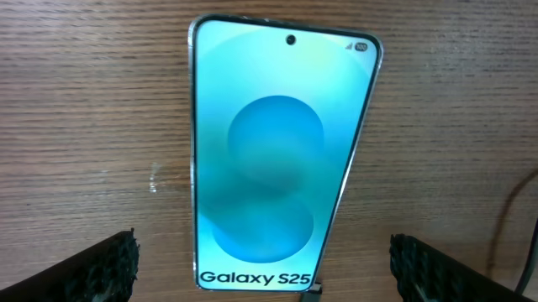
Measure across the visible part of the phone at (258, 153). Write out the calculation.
Actual size ≈ 7.0 cm
Endpoints: (192, 152), (353, 155)
Size in the image = √((353 - 192)² + (155 - 152)²) = 161 px
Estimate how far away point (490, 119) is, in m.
0.130
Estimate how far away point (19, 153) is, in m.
0.117
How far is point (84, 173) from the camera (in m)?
0.124
